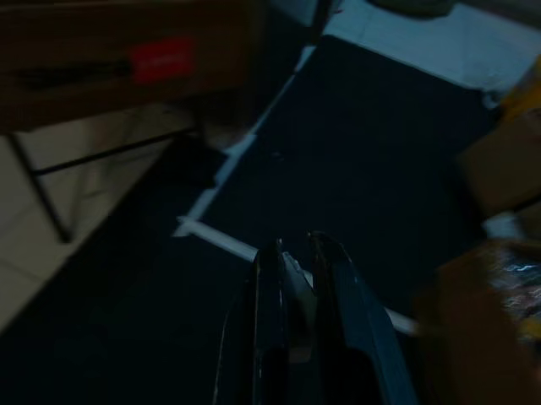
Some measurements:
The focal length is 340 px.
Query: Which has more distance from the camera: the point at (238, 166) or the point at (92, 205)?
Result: The point at (238, 166)
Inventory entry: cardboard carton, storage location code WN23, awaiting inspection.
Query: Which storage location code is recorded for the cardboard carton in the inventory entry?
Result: The recorded storage location code is WN23.
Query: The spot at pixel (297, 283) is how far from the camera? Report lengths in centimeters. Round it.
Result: Approximately 9 cm
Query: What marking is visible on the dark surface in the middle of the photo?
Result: The dark surface is marked with pale, tape-like lines that meet at a corner.
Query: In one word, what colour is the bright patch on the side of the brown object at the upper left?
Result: Red
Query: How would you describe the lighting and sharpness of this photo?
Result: The photo is very dimly lit and somewhat blurry.
